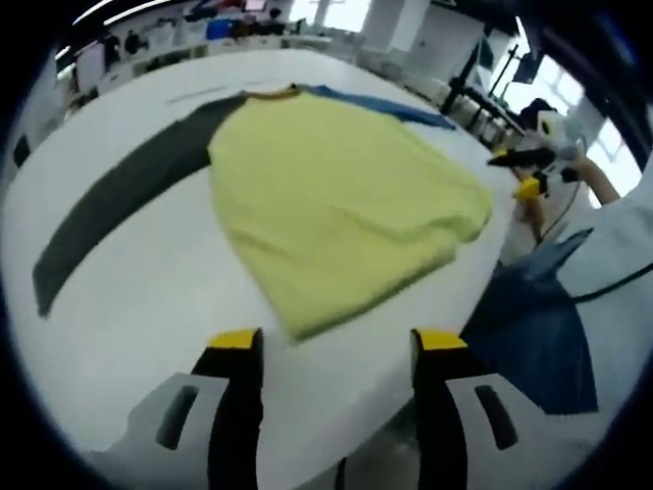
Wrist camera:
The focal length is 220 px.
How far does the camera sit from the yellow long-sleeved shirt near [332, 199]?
The yellow long-sleeved shirt near [332, 199] sits about 202 millimeters away.
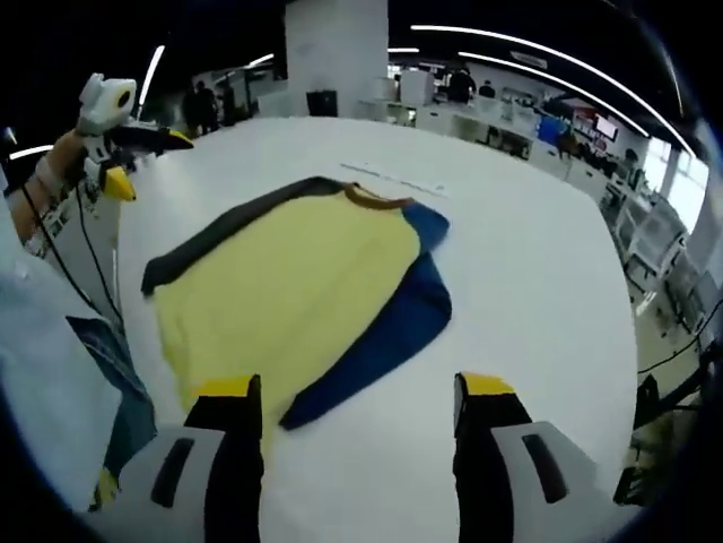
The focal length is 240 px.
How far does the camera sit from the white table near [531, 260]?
The white table near [531, 260] sits about 299 millimeters away.
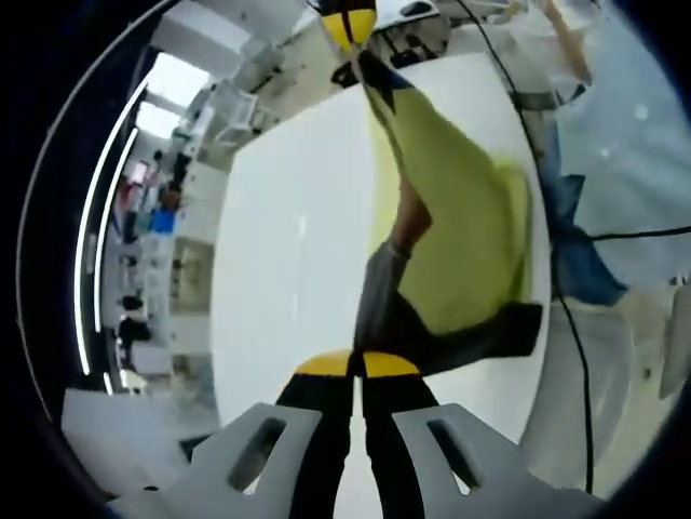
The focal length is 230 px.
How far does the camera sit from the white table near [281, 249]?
The white table near [281, 249] sits about 653 millimeters away.
